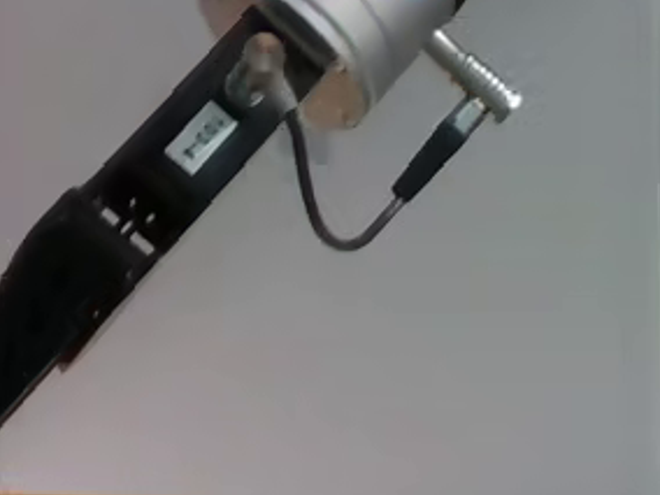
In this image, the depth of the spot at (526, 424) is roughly 0.798 m.
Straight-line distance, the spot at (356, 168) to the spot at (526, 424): 0.176 m.
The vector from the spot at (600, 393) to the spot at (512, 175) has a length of 0.134 m.
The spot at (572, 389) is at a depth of 0.792 m.
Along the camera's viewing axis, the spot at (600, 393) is 0.788 m out.
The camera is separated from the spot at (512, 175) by 0.795 m.
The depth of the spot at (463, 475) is 0.807 m.
